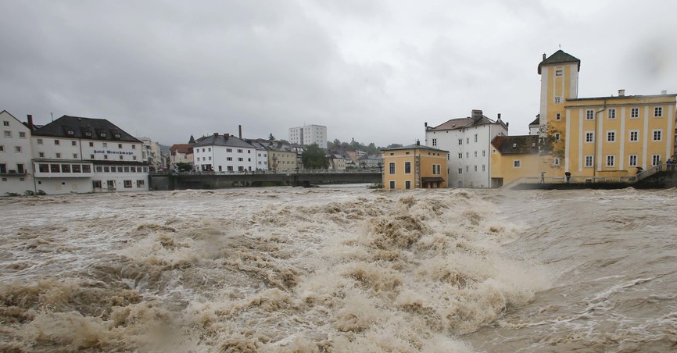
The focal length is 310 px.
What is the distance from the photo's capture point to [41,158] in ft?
124

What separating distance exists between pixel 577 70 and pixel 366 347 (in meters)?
40.2

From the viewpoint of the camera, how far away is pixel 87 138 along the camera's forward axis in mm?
44774

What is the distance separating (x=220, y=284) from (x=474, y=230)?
1018 centimetres

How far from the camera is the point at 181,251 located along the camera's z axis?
26.8ft

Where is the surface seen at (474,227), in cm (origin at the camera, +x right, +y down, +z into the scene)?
(578, 220, 1339)

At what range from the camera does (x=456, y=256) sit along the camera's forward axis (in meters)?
9.18

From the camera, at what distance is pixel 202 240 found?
30.4 ft

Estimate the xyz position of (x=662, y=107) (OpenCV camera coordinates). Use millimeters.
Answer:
(29050, -6179, 28260)

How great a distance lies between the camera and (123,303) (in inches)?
222

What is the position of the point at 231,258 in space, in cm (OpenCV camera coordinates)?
(-274, 211, 804)

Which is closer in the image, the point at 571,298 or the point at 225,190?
the point at 571,298

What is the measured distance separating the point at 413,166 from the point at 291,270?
105 ft

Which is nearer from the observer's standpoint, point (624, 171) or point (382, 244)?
point (382, 244)

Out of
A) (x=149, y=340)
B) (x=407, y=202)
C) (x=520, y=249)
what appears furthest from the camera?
(x=407, y=202)

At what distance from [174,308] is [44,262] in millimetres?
3728

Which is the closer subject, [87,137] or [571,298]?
[571,298]

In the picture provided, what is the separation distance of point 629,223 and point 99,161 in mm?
53648

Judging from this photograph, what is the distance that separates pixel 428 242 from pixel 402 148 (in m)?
29.4

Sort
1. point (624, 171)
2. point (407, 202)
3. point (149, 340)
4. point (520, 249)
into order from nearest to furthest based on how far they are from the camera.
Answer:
point (149, 340) < point (520, 249) < point (407, 202) < point (624, 171)

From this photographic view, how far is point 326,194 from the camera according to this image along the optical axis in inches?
1098

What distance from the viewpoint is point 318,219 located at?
13.4 metres

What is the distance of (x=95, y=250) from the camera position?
7944 millimetres
